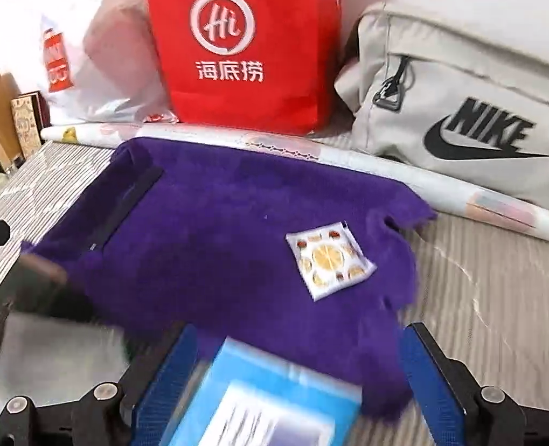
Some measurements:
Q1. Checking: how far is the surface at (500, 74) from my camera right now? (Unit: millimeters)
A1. 255 millimeters

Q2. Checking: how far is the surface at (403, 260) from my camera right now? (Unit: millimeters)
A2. 240 millimeters

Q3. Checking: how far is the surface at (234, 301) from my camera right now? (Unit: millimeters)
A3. 267 millimeters

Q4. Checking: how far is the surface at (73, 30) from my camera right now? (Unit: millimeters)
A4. 341 millimeters

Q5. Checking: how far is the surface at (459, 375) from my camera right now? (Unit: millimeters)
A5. 73 millimeters

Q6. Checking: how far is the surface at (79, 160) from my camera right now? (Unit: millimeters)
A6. 454 millimeters

